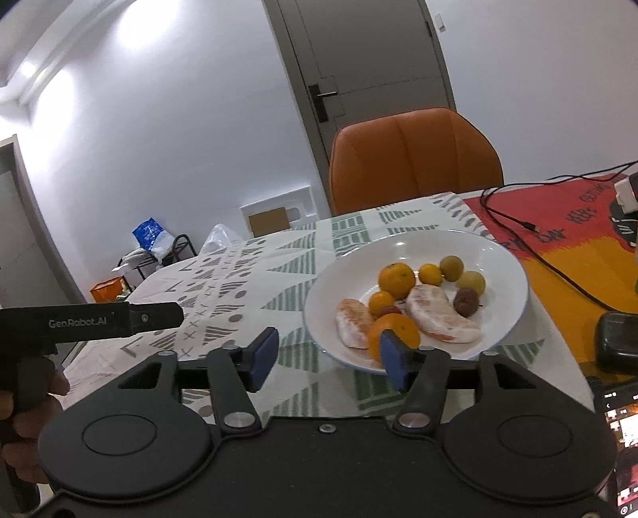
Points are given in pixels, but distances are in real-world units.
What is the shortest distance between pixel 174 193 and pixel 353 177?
1542 millimetres

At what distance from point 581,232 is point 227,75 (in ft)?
5.92

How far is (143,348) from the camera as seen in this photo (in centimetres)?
34.5

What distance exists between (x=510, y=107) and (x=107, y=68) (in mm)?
2440

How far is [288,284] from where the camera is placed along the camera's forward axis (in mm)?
381

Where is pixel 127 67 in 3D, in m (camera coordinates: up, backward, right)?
(1.320, -1.329, -1.351)

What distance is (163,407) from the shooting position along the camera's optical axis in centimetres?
5.5

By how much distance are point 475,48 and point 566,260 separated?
1.23m

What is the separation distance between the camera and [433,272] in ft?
0.94

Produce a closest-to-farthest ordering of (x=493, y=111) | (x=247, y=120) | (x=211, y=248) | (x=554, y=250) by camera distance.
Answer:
(x=554, y=250) → (x=493, y=111) → (x=247, y=120) → (x=211, y=248)

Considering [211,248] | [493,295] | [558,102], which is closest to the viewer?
[493,295]

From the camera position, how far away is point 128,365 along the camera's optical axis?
1.050 ft

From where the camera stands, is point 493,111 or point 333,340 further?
point 493,111

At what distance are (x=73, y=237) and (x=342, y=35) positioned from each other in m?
2.65

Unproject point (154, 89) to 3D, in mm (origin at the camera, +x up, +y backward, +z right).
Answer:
(1120, -1430, -1114)

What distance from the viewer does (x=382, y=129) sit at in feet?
2.47

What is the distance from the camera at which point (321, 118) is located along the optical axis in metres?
1.54

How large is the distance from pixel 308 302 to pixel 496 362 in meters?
0.21

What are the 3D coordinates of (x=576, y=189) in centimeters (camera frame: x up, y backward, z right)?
(14.1, -40.1, 47.0)

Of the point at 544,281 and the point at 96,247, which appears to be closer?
the point at 544,281

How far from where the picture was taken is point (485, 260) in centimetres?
26.9

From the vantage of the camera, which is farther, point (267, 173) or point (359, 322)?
point (267, 173)

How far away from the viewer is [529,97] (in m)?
0.74
